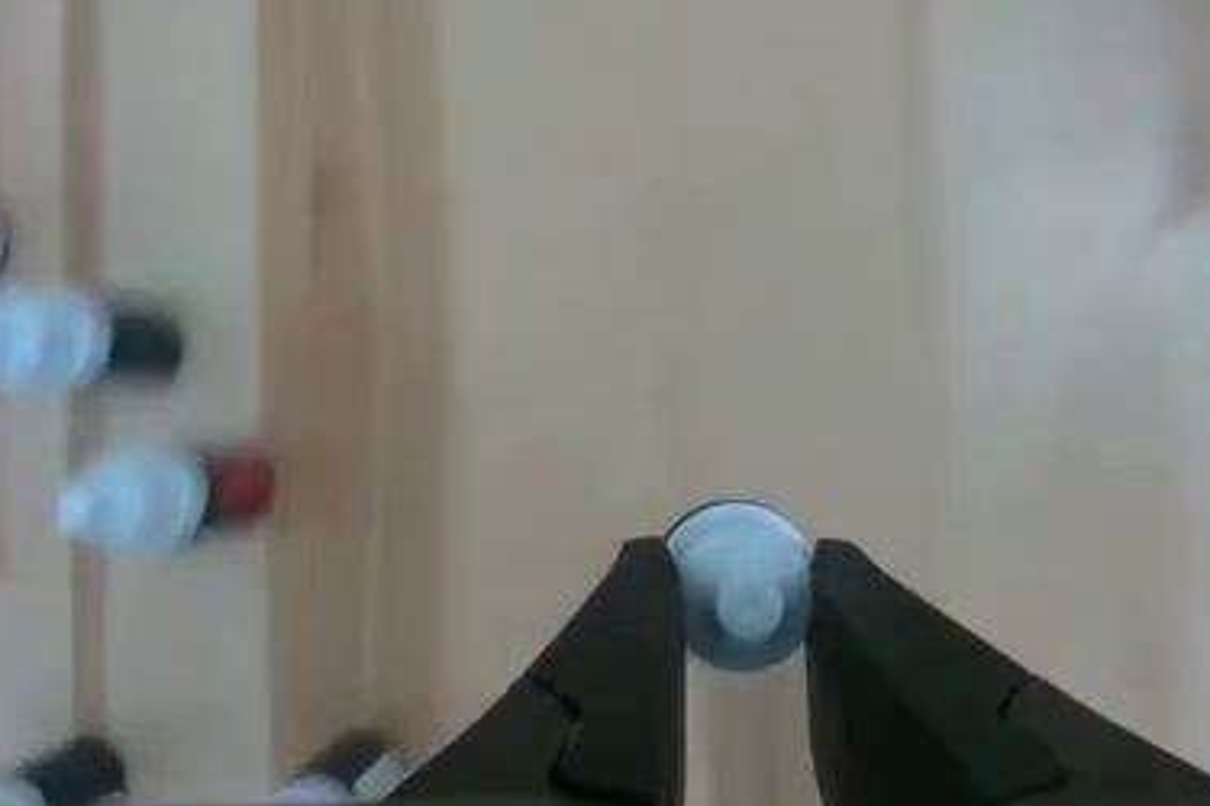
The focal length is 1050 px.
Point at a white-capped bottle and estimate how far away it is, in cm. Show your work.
Location: (153, 498)
Edge pixels: (166, 449), (166, 549)
Apparent size = 549 - 449 = 100 px
True size ~ 1.8 cm
Depth = focal length * true size / apparent size = 1050 * 1.8 / 100 = 18.9 cm
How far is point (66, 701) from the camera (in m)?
0.220
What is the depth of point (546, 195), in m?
0.207
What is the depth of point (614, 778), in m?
0.061
